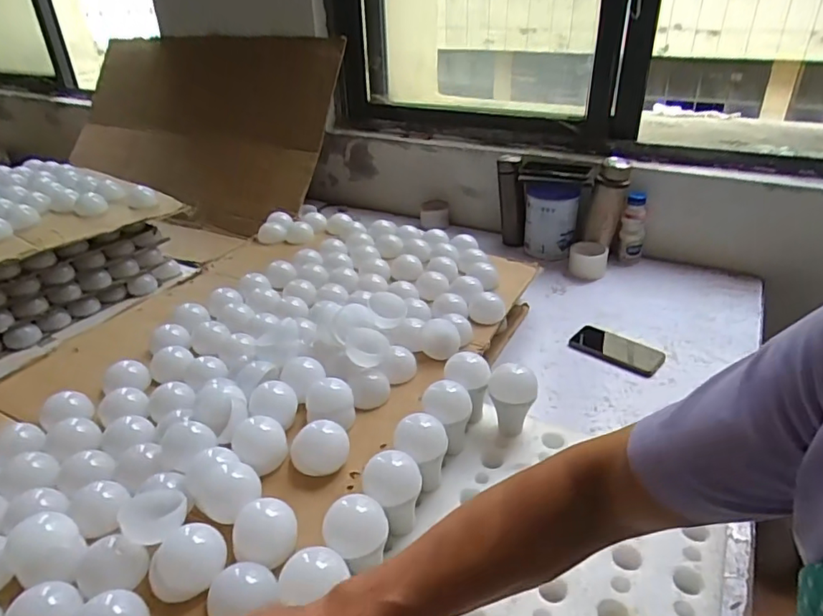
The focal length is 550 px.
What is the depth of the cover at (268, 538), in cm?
58.4
